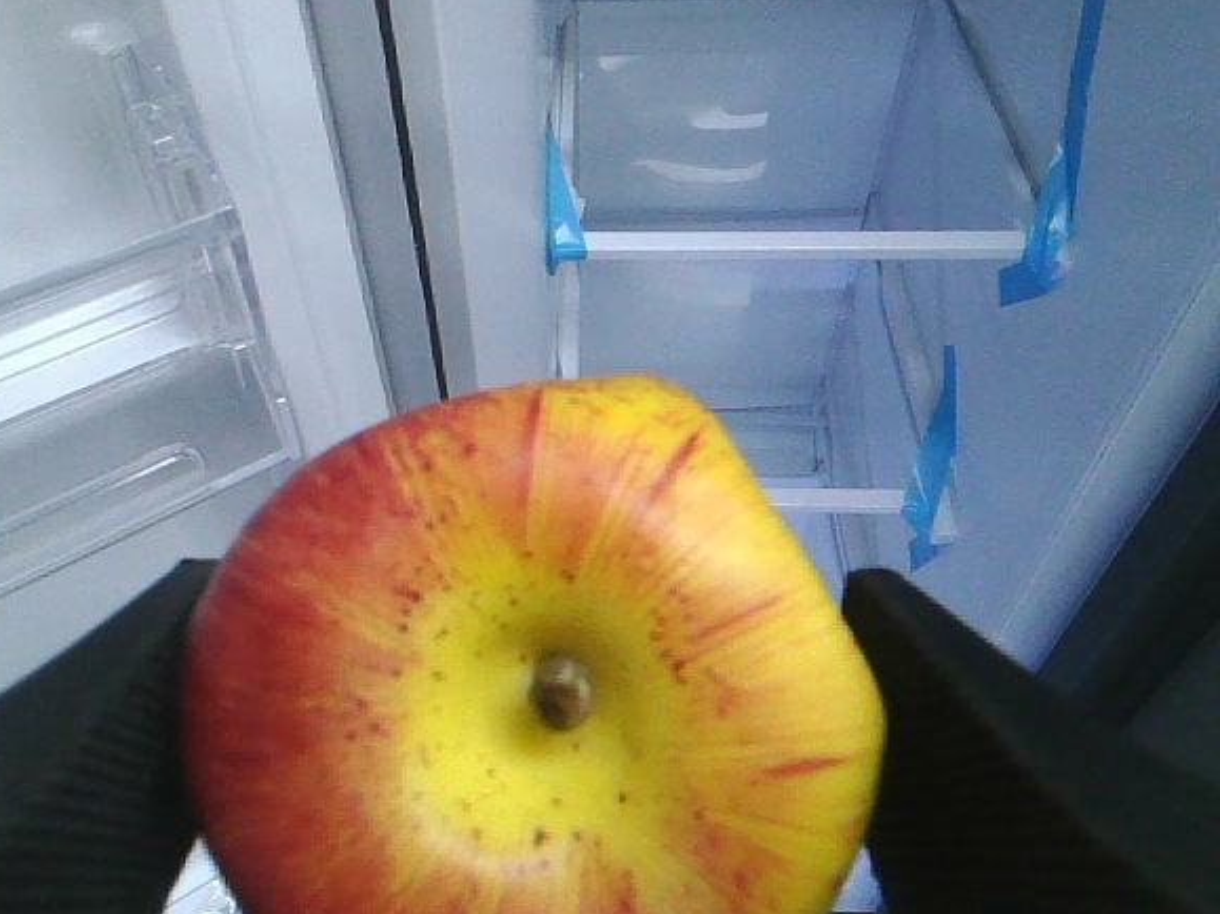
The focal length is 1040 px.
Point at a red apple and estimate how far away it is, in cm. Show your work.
Pixel: (502, 624)
Endpoints: (190, 647), (856, 647)
Size in the image = 856 - 190 = 666 px
Physical size ≈ 6.0 cm
Distance from the camera = focal length * physical size / size in the image = 1040 * 6.0 / 666 = 9.4 cm
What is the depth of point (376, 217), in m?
0.366
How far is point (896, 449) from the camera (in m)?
0.876
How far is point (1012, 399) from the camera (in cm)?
66.2
